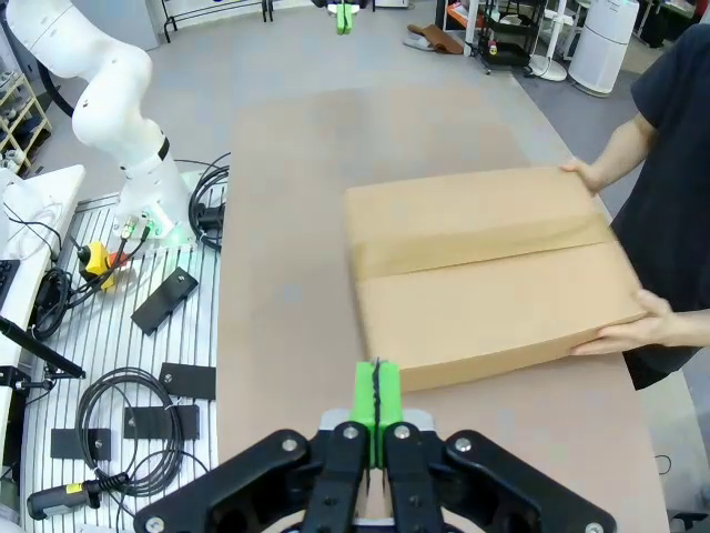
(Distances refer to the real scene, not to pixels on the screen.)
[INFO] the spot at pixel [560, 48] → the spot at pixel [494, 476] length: 3760 millimetres.
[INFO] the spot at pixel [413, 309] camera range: 446 millimetres.
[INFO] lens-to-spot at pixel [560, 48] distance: 2717 millimetres.
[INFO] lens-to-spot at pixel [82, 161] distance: 2126 millimetres.
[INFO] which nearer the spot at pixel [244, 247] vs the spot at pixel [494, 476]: The spot at pixel [494, 476].
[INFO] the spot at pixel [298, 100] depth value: 855 millimetres.
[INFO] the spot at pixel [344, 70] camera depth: 2541 millimetres.
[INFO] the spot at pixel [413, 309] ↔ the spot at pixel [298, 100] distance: 636 millimetres.
